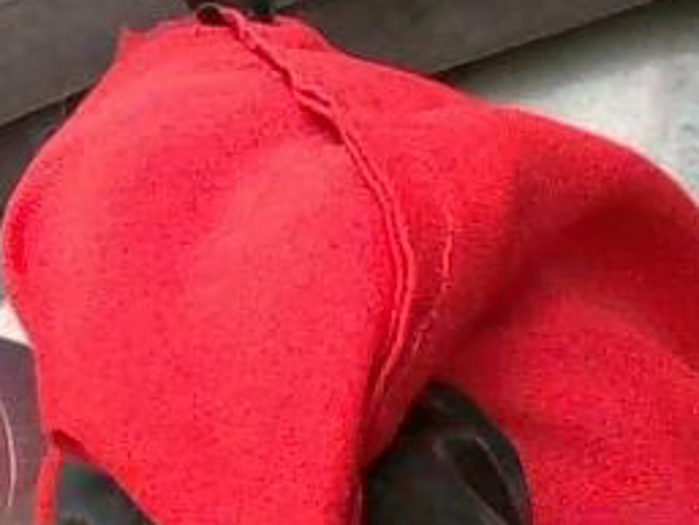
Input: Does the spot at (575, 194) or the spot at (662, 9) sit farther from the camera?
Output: the spot at (662, 9)
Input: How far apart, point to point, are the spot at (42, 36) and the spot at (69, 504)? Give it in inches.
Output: 35.1 inches
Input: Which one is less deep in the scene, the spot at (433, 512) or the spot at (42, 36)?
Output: the spot at (433, 512)
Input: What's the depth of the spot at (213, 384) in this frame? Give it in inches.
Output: 2.7 inches
